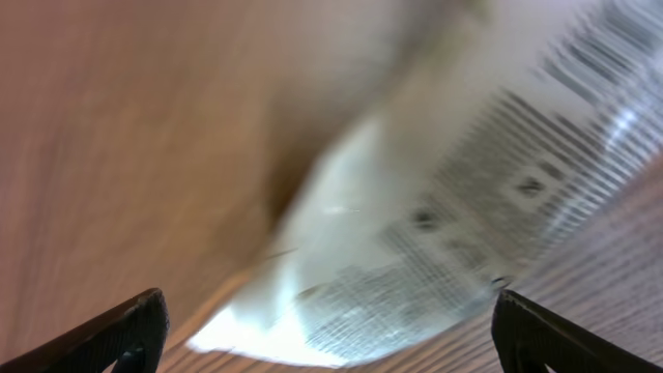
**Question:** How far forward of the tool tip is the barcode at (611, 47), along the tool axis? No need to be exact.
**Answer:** The barcode at (611, 47): 4 centimeters.

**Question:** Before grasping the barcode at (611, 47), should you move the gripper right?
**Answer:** yes

